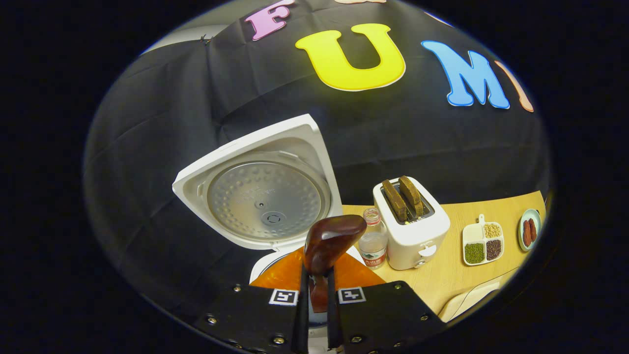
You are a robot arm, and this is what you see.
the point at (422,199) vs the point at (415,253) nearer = The point at (415,253).
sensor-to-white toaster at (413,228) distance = 23 cm.
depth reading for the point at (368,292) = 6 cm.
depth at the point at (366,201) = 61 cm.
